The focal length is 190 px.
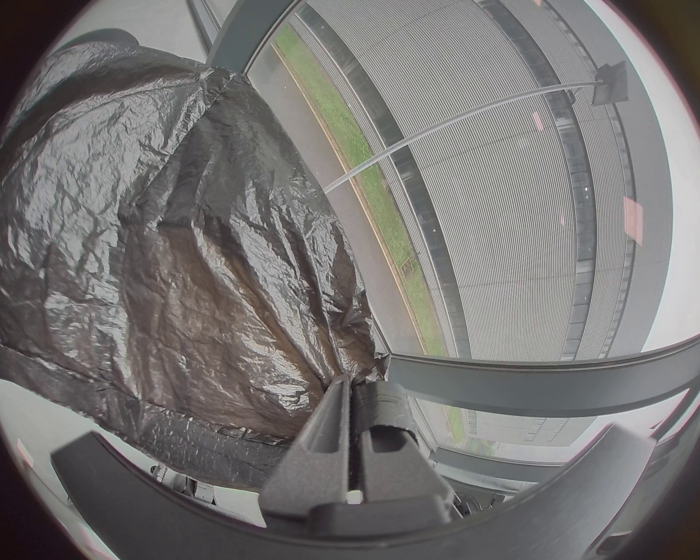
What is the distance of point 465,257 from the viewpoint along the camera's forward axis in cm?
74.0

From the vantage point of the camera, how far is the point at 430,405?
1061 mm

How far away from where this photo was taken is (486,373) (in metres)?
0.548

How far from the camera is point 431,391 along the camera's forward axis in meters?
0.613

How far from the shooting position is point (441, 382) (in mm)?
622

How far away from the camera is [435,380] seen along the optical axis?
25.28 inches

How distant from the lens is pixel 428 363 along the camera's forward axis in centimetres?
72.8

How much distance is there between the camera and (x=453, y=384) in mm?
589
